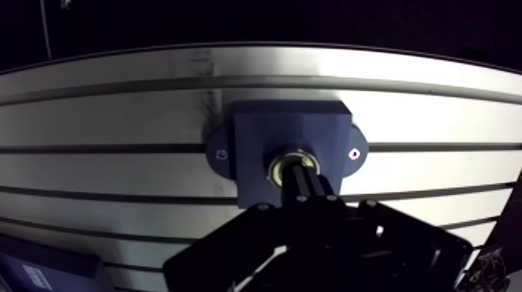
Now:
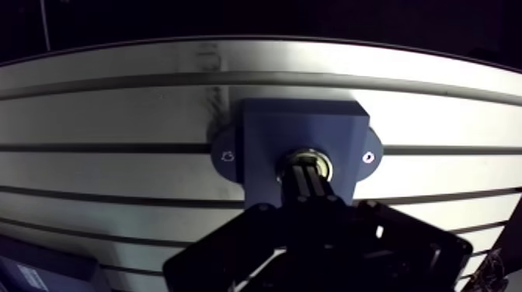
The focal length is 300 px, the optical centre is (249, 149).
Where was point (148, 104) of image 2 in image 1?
[147, 107]
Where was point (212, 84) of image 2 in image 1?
[206, 88]
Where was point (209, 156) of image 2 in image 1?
[204, 155]
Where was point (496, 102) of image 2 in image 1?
[482, 100]
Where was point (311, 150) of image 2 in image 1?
[299, 150]
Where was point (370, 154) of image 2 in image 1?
[355, 151]
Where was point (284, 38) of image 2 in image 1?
[274, 44]
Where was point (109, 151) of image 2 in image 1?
[111, 152]
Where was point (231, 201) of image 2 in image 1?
[226, 198]
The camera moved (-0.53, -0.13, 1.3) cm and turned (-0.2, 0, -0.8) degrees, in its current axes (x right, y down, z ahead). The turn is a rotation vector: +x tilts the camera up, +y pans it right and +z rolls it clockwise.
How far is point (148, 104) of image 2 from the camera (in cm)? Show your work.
Same point in image 1: (147, 107)
Lens distortion: too large to triangulate
Depth by eye ≈ 18.9 cm
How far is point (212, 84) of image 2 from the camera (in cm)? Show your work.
Same point in image 1: (206, 88)
Lens distortion: small
Corrected for the turn = (206, 88) rotated by (0.2, 0, 0.8) degrees = (207, 86)
Shift in x = 207 - 212 = -5 px, too small to triangulate
Depth by eye ≈ 18.4 cm
